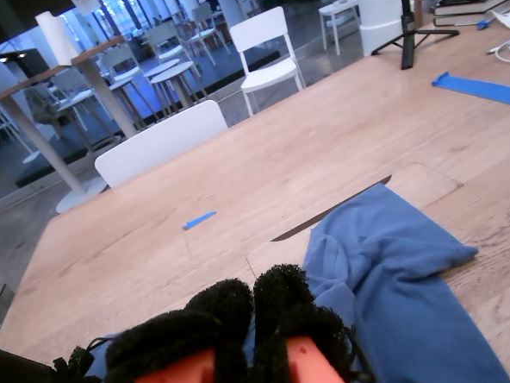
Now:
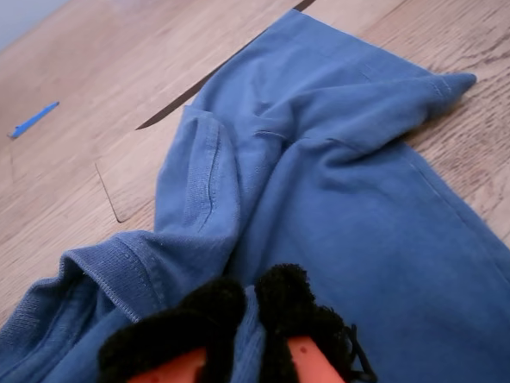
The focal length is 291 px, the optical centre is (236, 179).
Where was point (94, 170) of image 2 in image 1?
[245, 261]
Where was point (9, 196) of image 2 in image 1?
[187, 266]
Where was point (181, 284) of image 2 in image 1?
hidden
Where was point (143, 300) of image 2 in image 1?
hidden
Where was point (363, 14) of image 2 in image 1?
[416, 201]
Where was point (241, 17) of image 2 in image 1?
[338, 183]
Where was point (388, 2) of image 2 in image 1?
[431, 196]
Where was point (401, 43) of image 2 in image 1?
[437, 224]
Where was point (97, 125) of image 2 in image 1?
[245, 233]
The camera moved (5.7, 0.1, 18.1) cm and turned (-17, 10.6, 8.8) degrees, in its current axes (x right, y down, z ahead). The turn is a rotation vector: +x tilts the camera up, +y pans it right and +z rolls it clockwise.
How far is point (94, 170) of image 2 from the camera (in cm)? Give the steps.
Match in image 1: (245, 261)
Lens distortion: small
Without the rotation = (245, 261) rotated by (17, -10.6, -8.8) degrees = (197, 175)
Disparity in x = 197 − 94 = 103 px
Pixels from centre = 197 − 236 = -39 px
Depth = (focal length × move right − pixels from centre × move ahead) ÷ disparity = (291 × 5.7 − (-39) × 18.1) ÷ 103 = (1658.7 − (-705.9)) ÷ 103 = 2364.6 ÷ 103 = 23.0 cm
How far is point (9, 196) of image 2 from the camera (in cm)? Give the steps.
Match in image 1: (187, 266)
Lens distortion: small
Without the rotation = (187, 266) rotated by (17, -10.6, -8.8) degrees = (140, 190)
Disparity in x = 140 − 9 = 131 px
Pixels from centre = 140 − 236 = -96 px
Depth = (focal length × move right − pixels from centre × move ahead) ÷ disparity = (291 × 5.7 − (-96) × 18.1) ÷ 131 = (1658.7 − (-1737.6)) ÷ 131 = 3396.3 ÷ 131 = 25.9 cm
